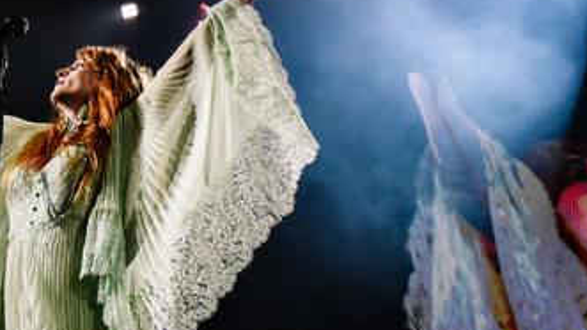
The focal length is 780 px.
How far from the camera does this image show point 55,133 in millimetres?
1963

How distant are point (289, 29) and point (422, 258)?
150 centimetres

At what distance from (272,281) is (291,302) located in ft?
0.54

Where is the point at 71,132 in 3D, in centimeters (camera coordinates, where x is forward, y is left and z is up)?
(190, 54, 8)

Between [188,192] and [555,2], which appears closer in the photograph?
[188,192]

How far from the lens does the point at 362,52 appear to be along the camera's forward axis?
449 cm

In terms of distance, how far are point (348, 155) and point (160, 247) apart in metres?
2.88

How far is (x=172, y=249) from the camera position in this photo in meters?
1.71

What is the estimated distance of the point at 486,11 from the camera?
449 cm

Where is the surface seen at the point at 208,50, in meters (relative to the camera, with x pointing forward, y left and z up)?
(1.79, 0.19, 0.26)

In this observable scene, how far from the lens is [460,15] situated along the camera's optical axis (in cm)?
451

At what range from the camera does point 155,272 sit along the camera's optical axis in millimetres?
1720

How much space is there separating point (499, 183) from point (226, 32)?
3114 mm

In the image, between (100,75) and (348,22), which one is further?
(348,22)

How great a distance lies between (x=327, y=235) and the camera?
4.47m

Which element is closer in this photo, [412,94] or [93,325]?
[93,325]

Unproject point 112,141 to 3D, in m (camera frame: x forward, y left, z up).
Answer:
(1.85, 0.43, 0.06)

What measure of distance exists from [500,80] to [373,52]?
76 cm

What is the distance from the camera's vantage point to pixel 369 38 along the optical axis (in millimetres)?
4472

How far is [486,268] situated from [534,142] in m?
0.77

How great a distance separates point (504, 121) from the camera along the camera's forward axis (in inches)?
179
